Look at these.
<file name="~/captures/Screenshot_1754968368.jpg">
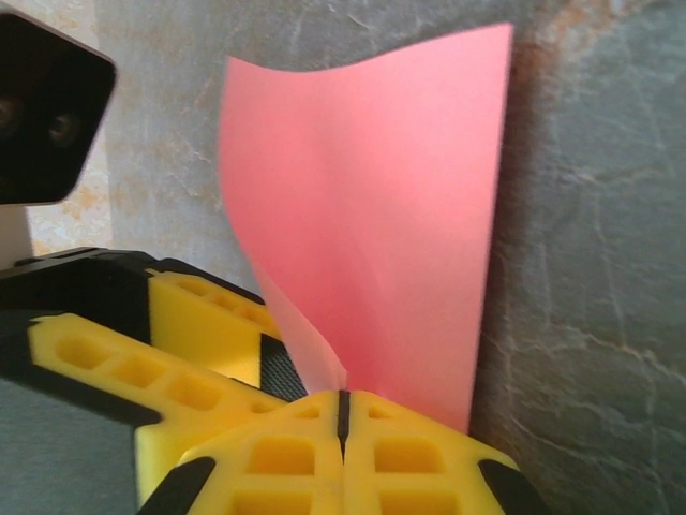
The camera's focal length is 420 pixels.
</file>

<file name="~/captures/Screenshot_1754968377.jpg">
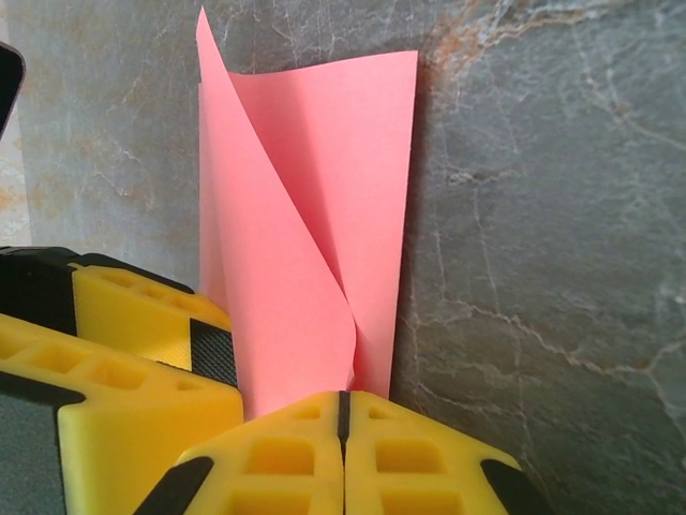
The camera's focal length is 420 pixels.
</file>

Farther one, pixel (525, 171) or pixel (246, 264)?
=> Probably pixel (246, 264).
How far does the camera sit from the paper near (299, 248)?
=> 10.0 centimetres from the camera.
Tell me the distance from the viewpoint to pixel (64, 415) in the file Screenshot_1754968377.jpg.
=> 7.2 centimetres.
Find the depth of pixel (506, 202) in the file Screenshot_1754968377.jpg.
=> Maybe 6.9 centimetres.
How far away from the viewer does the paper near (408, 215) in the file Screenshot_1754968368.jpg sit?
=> 8.6 centimetres, roughly.
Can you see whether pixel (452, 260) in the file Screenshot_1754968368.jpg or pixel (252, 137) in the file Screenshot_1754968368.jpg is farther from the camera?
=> Pixel (252, 137) in the file Screenshot_1754968368.jpg, by depth.
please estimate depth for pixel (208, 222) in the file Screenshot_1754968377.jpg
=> I'd estimate 14.9 centimetres.
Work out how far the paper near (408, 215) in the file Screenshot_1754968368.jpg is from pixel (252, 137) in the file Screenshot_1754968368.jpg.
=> I get 7.4 centimetres.
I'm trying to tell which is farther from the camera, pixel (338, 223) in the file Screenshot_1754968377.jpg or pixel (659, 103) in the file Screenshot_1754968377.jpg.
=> It's pixel (338, 223) in the file Screenshot_1754968377.jpg.
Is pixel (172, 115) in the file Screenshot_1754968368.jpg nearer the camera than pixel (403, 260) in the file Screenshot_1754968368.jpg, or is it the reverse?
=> That's pixel (403, 260) in the file Screenshot_1754968368.jpg.
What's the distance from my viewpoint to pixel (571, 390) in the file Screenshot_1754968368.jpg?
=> I'd estimate 6.6 centimetres.
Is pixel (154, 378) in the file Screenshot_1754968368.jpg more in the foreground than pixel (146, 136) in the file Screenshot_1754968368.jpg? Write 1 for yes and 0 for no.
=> 1
